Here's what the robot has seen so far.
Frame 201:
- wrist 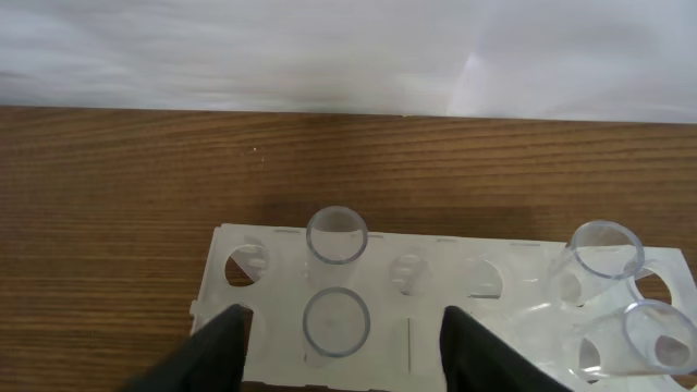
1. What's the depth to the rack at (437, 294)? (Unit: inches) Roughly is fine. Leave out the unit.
5
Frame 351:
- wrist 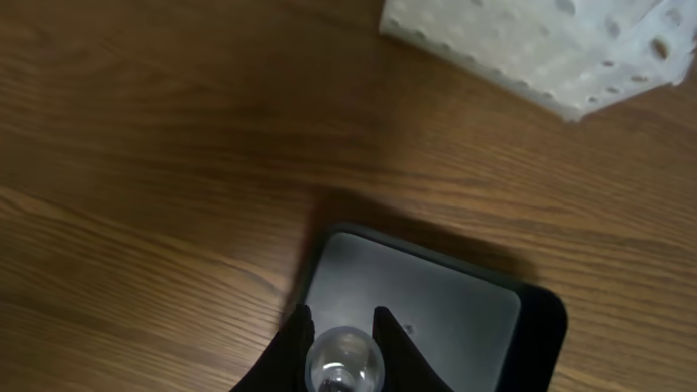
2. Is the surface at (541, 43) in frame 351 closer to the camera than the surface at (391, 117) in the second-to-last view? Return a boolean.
true
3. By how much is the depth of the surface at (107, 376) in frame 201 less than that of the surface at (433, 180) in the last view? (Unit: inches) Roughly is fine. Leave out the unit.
3
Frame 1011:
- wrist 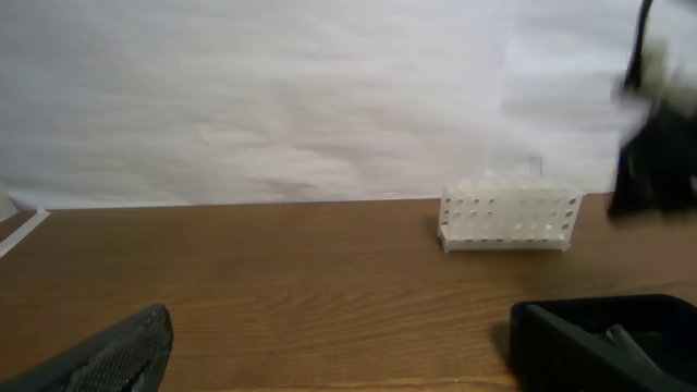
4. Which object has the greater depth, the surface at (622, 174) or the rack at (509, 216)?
rack at (509, 216)
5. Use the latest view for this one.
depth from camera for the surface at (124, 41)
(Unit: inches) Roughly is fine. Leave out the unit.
21
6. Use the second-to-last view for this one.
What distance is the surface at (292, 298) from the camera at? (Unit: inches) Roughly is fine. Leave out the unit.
11
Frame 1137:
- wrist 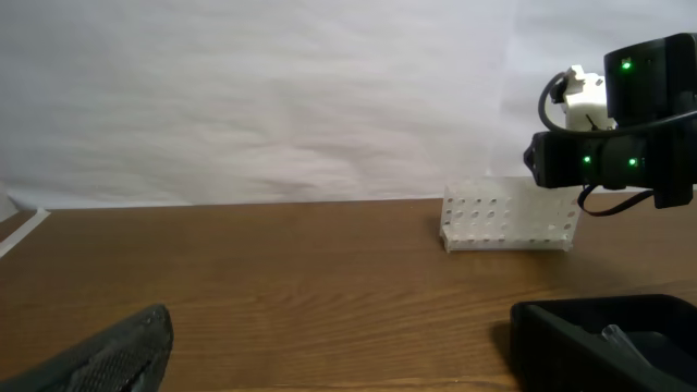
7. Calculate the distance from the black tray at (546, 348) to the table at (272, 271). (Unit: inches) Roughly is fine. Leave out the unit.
17
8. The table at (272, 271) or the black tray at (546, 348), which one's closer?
black tray
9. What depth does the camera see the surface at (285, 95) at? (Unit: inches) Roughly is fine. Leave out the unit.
23
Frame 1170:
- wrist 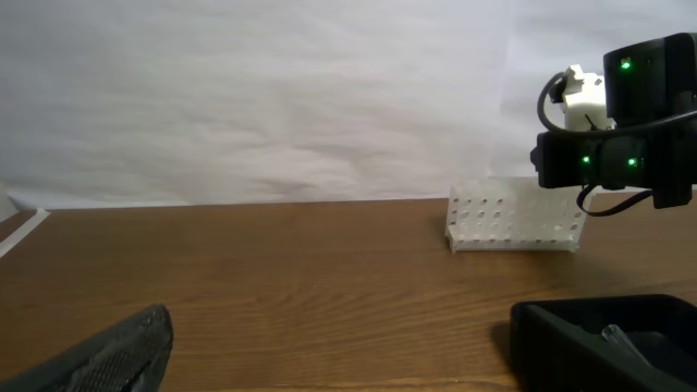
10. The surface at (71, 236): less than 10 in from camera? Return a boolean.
false
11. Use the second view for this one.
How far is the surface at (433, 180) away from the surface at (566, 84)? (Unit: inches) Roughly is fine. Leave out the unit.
5
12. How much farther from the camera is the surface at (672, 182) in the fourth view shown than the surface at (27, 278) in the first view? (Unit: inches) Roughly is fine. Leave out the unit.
2
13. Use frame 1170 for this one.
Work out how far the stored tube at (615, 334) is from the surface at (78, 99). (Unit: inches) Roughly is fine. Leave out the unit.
31
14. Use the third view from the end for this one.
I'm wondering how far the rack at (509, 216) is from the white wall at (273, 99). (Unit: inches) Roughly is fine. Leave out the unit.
16
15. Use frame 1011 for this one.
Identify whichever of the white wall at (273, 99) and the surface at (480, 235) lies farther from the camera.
white wall at (273, 99)
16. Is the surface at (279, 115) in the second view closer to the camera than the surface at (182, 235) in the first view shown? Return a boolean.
false
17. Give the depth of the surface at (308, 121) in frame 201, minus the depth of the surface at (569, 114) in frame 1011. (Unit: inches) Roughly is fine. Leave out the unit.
-13
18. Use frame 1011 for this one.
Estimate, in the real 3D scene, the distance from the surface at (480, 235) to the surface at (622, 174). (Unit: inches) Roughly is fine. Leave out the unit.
9
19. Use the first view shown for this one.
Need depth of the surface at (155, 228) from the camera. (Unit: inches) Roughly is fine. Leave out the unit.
9
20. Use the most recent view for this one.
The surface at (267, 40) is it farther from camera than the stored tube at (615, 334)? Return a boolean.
true
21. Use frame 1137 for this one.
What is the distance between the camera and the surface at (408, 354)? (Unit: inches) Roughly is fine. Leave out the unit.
14
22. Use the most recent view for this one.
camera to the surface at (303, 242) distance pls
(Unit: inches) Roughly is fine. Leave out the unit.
21
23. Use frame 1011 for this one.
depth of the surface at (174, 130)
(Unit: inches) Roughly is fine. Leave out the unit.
24
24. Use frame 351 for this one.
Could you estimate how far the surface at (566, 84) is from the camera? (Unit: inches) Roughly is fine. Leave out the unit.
10
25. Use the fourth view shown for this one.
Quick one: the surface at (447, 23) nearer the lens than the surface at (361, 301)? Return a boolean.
false
